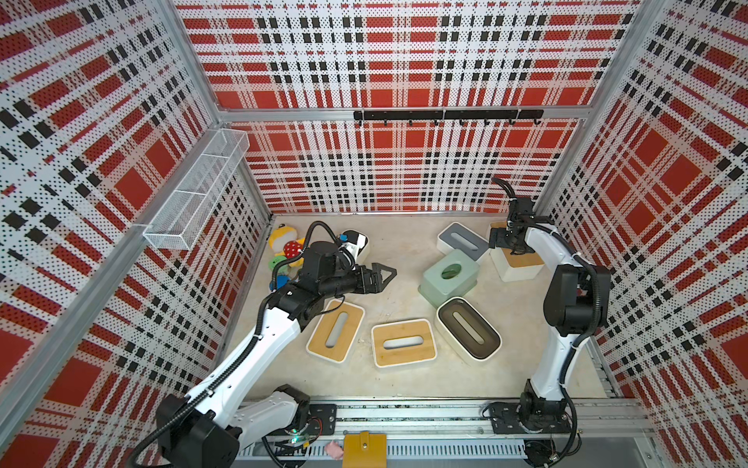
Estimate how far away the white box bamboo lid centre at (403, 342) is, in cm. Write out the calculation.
Physical size ≈ 12.1 cm
Edges: (400, 321), (406, 364)
Apparent size = sqrt((406 - 400)^2 + (364 - 321)^2) = 43 px
Focal length ≈ 290 px
Depth = focal length * physical size / apparent size = 290 * 12.1 / 43 = 81.6 cm
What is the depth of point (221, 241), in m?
0.955
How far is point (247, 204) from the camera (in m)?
1.134
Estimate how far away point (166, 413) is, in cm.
38.7
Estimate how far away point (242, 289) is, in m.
1.068
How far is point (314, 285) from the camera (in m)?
0.565
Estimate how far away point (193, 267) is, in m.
0.819
